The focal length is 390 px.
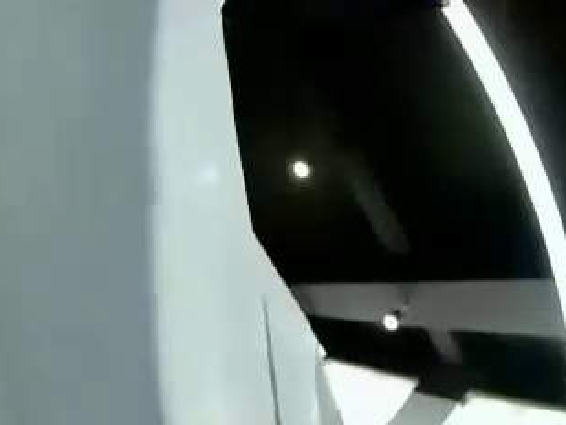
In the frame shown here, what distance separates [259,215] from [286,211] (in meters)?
0.50

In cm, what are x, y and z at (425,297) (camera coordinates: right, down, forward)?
(118.2, 67.9, 299.3)

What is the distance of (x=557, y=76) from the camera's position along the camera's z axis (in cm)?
165.8

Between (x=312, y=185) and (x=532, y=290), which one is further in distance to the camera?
(x=312, y=185)

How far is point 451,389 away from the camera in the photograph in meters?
3.24

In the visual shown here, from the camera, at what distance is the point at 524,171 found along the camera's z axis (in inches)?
63.66

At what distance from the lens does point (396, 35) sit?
220.8 centimetres

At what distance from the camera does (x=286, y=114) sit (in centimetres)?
325.3

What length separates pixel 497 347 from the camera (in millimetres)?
2778

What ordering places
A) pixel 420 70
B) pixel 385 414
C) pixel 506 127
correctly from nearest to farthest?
pixel 506 127 → pixel 420 70 → pixel 385 414

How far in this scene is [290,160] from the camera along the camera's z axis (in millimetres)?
3518

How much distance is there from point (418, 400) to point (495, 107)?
2.99 metres

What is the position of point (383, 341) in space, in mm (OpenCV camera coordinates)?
(1119, 1414, 4018)

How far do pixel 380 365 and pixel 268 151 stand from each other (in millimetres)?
2707

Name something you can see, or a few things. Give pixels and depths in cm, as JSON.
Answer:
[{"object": "ceiling light strip", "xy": [524, 163], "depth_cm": 159.7}]

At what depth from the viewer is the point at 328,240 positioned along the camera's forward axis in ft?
12.13

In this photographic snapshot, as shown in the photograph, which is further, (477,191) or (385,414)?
(385,414)

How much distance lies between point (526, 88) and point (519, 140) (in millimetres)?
548
